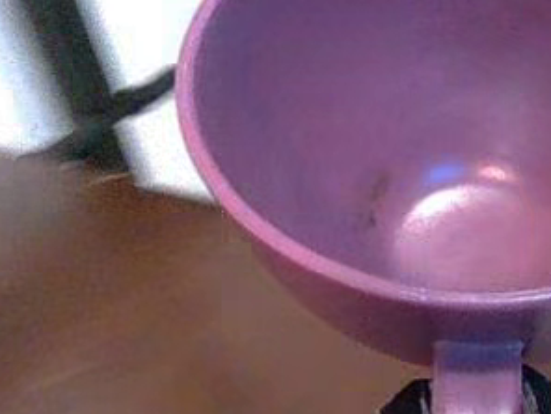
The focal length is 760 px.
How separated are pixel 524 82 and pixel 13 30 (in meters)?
0.833

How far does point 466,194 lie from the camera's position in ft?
0.558

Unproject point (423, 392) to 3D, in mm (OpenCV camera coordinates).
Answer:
(19, 24, 97)

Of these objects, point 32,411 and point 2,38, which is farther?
point 2,38

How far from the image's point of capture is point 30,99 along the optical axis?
0.922 metres

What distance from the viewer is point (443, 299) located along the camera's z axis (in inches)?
3.67

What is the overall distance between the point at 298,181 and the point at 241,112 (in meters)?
0.023

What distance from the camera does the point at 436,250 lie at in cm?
16.2

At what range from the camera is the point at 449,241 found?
0.163 meters

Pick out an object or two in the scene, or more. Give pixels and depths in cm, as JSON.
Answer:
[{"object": "cup", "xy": [492, 97], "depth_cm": 16.7}]

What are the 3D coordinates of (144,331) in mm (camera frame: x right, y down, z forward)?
(-65, 63, 398)

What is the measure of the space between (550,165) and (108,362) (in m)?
0.280

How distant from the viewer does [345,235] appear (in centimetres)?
16.3

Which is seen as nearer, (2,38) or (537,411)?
(537,411)

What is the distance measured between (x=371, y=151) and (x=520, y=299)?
0.082 metres

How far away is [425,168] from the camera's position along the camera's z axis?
172mm

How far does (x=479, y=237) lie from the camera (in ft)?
0.527

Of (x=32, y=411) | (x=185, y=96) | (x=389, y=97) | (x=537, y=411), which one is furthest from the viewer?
(x=32, y=411)
